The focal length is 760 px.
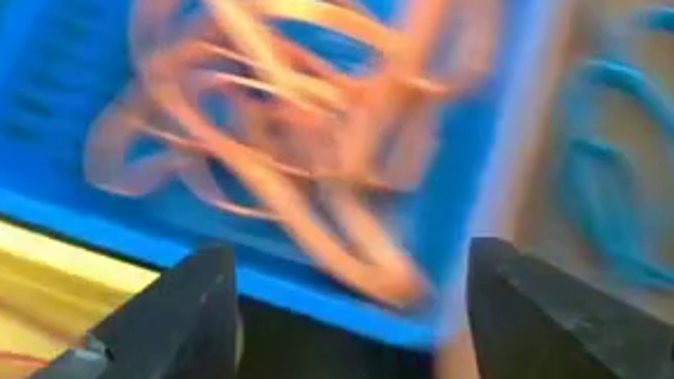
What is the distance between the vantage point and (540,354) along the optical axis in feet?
0.28

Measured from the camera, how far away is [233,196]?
0.650ft

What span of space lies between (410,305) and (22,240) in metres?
0.08

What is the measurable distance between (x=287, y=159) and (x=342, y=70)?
3.1cm

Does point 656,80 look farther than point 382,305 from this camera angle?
Yes

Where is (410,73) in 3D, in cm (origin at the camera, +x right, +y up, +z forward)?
(1.9, 3.1, 19.9)

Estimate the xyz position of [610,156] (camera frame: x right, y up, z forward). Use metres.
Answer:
(0.067, 0.008, 0.192)

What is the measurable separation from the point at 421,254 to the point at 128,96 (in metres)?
0.09

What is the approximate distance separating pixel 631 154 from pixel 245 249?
0.10 metres

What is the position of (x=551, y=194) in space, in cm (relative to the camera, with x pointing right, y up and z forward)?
(5.3, -0.1, 19.2)

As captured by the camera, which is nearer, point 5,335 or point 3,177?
point 3,177

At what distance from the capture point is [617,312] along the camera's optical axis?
83 mm

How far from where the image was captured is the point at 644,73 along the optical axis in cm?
19.9

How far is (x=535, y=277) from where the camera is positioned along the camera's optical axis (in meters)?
0.09

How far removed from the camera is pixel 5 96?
0.17 metres

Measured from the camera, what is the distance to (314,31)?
21.2cm

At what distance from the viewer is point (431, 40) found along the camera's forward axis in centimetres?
20.5

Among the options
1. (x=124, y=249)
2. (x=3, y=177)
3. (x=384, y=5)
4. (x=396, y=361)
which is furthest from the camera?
(x=384, y=5)

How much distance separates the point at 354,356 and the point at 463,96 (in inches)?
2.80

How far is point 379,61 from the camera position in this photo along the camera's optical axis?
0.657ft

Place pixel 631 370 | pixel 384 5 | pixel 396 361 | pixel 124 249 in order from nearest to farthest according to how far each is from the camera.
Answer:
pixel 631 370 → pixel 124 249 → pixel 396 361 → pixel 384 5

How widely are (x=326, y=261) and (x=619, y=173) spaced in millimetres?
75
